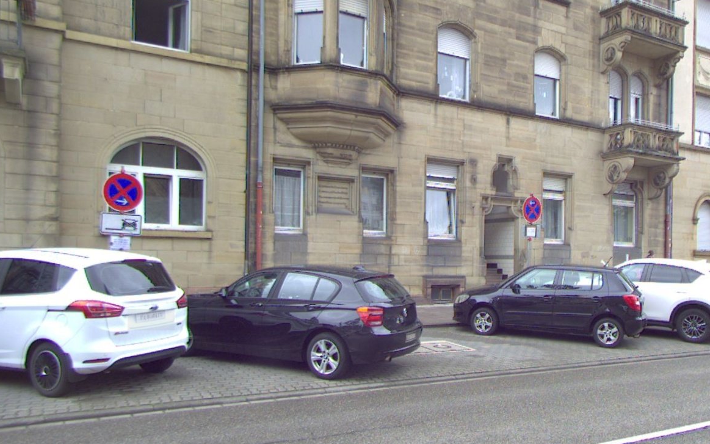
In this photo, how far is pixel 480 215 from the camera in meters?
17.1

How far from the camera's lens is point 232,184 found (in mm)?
13934

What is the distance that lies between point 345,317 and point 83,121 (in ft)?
25.7

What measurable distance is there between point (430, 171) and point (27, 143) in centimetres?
933

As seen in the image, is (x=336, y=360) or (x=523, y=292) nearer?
(x=336, y=360)

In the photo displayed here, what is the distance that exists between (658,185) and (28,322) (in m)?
19.2

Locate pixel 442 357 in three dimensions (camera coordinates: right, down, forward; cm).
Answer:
(138, 205, 926)

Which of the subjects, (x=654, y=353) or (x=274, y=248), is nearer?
(x=654, y=353)

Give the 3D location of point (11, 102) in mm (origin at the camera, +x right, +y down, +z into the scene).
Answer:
(-6261, -2089, 11859)

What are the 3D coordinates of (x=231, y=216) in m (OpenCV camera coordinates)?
(-2.73, -0.11, 13.88)

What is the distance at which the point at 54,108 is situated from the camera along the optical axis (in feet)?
39.8

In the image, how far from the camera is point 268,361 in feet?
28.5

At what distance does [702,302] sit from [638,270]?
1.44 m

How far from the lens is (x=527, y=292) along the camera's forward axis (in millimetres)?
11656

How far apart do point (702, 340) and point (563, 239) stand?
7163mm

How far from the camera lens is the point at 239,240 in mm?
13961

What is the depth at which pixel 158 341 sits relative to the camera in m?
7.41

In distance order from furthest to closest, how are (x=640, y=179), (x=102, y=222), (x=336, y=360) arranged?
1. (x=640, y=179)
2. (x=102, y=222)
3. (x=336, y=360)

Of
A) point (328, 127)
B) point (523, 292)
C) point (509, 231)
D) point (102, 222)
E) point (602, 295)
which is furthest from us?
point (509, 231)

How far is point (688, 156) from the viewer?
21.3 metres

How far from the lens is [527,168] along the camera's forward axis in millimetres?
17770

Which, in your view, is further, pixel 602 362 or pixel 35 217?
pixel 35 217

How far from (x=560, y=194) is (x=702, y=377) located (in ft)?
37.6
